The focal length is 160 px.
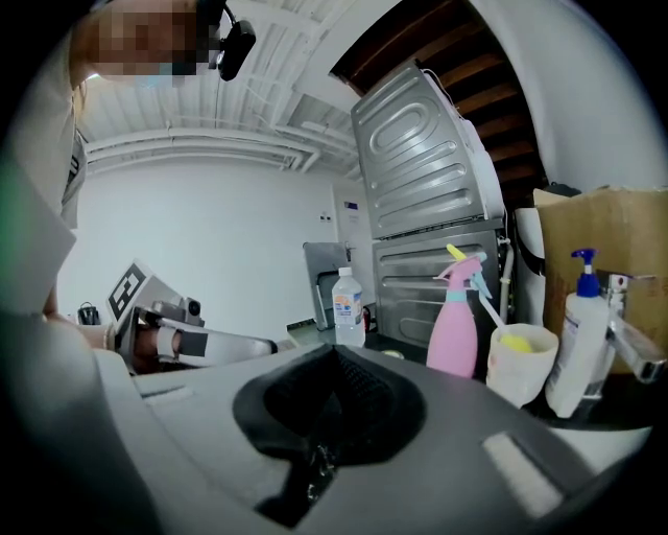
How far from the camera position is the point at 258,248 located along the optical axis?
173.6 cm

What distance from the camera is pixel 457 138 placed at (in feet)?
1.202

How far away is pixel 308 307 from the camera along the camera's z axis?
2053 millimetres

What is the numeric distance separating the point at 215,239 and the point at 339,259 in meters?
1.568

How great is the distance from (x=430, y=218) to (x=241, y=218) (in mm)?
1868

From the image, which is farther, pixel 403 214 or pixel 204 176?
pixel 204 176

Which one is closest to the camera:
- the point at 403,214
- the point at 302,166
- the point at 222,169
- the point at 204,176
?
the point at 403,214

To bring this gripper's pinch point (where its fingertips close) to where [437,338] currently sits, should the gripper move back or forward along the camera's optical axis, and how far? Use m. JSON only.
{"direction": "forward", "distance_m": 0.112}

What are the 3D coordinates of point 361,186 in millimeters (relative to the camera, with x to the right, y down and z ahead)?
(511, -1552, 2883)

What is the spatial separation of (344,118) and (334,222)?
4.805ft

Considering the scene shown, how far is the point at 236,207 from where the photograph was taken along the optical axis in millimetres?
1609

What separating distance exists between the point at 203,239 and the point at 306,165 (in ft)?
5.429

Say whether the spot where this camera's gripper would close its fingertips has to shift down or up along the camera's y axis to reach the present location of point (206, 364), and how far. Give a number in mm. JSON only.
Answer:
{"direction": "down", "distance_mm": 21}

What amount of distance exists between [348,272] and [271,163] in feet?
7.153

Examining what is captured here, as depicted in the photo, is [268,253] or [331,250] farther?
[331,250]

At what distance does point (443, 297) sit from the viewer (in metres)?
0.494

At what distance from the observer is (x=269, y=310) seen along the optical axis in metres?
1.759

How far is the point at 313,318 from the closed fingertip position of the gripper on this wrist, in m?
2.093

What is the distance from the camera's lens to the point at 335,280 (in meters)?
2.066

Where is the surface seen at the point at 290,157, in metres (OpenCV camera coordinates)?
(-0.613, -1.479, 1.864)

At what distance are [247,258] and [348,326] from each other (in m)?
1.673

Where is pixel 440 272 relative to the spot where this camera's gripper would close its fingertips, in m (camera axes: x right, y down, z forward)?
(0.378, -0.030, 0.389)

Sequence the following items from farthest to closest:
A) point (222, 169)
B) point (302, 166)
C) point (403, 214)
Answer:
point (302, 166) > point (222, 169) > point (403, 214)

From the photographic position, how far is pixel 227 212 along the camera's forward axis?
1.545 meters

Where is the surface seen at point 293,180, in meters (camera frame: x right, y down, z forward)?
(-0.600, -1.227, 2.068)

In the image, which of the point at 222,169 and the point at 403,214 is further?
the point at 222,169

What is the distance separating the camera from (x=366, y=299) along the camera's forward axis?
106.04 inches
